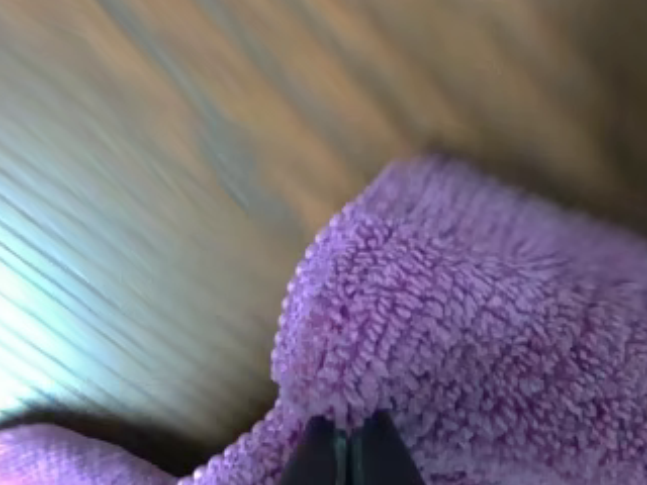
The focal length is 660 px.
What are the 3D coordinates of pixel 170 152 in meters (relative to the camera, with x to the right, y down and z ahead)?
(-0.030, -0.018, 0.130)

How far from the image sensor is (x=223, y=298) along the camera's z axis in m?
0.133

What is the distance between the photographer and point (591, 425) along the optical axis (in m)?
0.138

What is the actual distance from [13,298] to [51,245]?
1.3cm

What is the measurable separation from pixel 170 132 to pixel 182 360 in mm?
46

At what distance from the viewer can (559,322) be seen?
13.8 cm

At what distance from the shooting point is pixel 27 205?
0.420 ft

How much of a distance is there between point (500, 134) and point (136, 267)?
0.079m

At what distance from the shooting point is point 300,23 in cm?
13.0

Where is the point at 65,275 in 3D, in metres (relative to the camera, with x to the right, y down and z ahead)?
(-0.051, 0.006, 0.130)

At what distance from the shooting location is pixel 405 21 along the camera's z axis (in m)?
0.131

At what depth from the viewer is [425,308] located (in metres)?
0.135

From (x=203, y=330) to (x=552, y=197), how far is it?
0.256ft

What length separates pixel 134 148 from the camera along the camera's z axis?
5.07 inches

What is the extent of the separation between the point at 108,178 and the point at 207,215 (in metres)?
0.020

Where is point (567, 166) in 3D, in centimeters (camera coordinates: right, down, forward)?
(5.2, -1.6, 13.8)

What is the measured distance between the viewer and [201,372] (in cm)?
13.5

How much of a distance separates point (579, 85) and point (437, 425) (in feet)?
0.253
